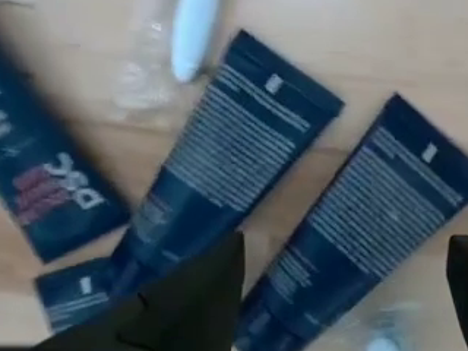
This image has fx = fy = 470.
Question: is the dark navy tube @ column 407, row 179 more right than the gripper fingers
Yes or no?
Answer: yes

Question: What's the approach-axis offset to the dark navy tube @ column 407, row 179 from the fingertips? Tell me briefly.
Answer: Roughly 5 cm.

